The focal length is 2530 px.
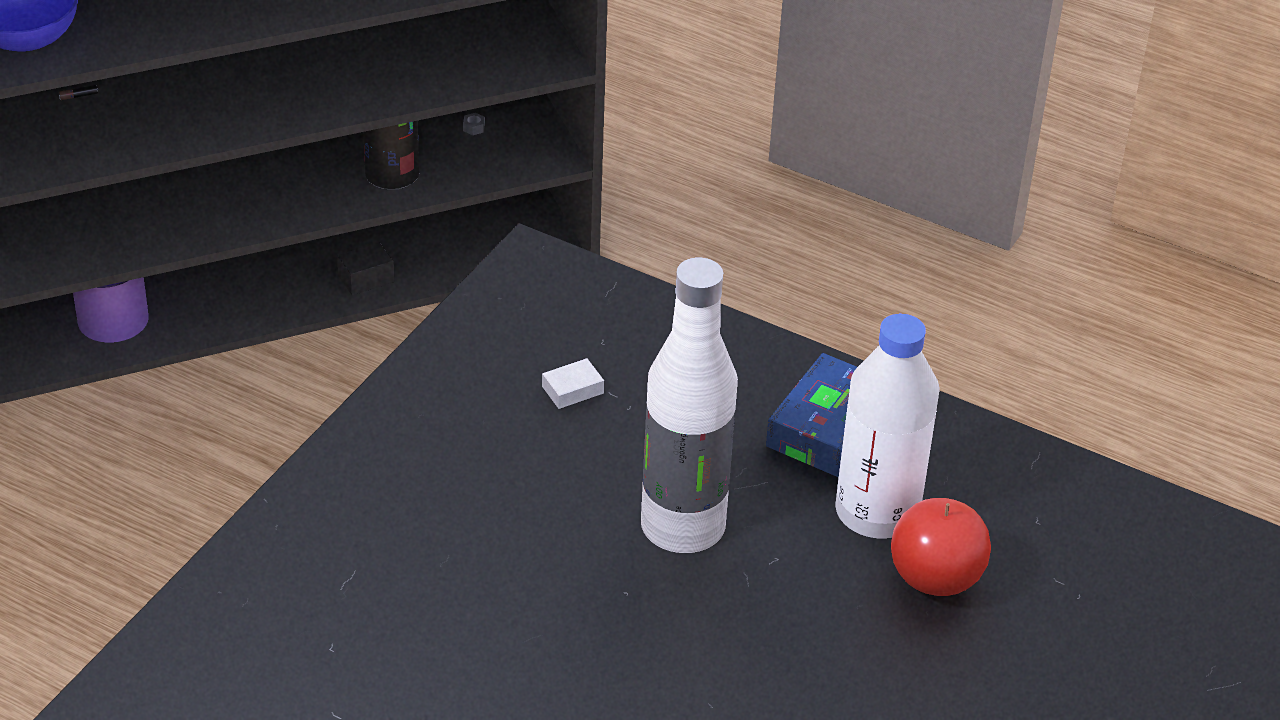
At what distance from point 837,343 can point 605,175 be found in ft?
1.42

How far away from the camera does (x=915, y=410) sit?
1.70m

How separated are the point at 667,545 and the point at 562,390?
163 mm

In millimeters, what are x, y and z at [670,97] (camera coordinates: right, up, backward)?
(42, 363, -3503)

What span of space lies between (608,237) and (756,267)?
19.7cm

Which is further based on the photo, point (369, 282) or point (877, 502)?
point (369, 282)

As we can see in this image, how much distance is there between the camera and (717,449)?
1700 millimetres

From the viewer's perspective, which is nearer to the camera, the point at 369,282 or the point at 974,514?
the point at 974,514

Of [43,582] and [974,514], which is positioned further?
[43,582]

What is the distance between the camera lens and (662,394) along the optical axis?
167.1 cm

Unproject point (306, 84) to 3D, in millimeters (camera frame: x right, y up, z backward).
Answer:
(-394, 326, -2991)

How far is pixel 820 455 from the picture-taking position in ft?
5.96

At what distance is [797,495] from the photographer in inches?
71.06

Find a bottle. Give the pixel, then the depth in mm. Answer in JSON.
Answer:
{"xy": [887, 430], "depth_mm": 1706}

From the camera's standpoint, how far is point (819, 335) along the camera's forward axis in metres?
3.15

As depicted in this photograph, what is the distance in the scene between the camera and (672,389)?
1.67 m

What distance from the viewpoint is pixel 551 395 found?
1.87 meters

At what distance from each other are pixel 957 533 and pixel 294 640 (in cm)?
44.9
